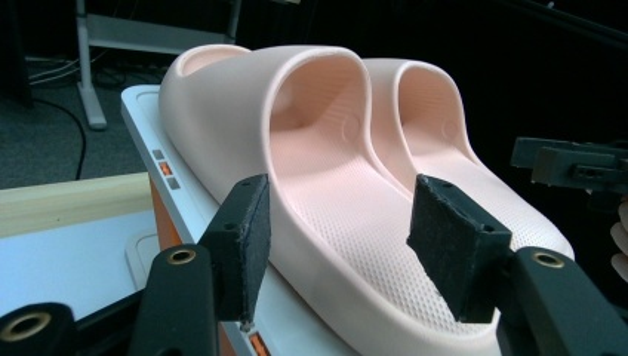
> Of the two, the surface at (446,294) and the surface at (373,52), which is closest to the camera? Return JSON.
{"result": "surface at (446,294)"}
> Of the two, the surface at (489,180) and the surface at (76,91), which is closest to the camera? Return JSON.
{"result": "surface at (489,180)"}
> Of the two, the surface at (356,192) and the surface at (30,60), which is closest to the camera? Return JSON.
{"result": "surface at (356,192)"}
